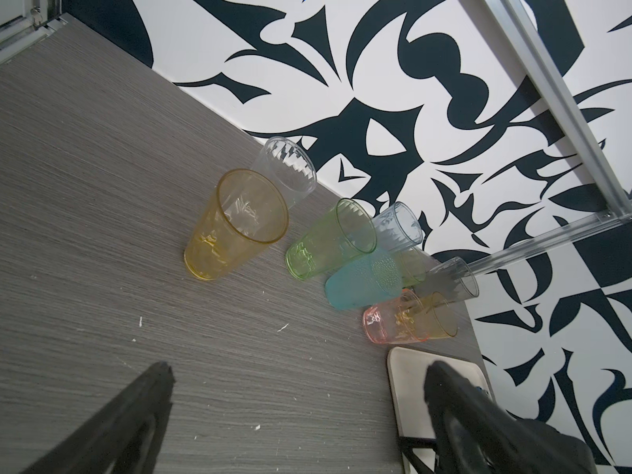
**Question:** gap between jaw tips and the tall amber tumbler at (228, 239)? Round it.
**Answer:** From the fingertips, the distance to the tall amber tumbler at (228, 239) comes to 18 centimeters.

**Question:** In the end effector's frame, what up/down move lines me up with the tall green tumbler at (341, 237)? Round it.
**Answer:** The gripper's vertical error to the tall green tumbler at (341, 237), expressed in its own frame, is 8 centimeters down.

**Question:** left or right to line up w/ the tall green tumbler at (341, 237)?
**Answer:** Relative to my fingers, the tall green tumbler at (341, 237) is on my right.

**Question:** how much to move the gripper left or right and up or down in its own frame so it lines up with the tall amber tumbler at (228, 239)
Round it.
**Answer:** The sideways and vertical offset from the gripper's axis to the tall amber tumbler at (228, 239) is 6 centimeters left and 4 centimeters down.

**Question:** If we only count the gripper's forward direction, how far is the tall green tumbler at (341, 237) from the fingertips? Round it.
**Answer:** Depth-wise, along the approach, the tall green tumbler at (341, 237) lies in front of the fingers by 24 centimeters.

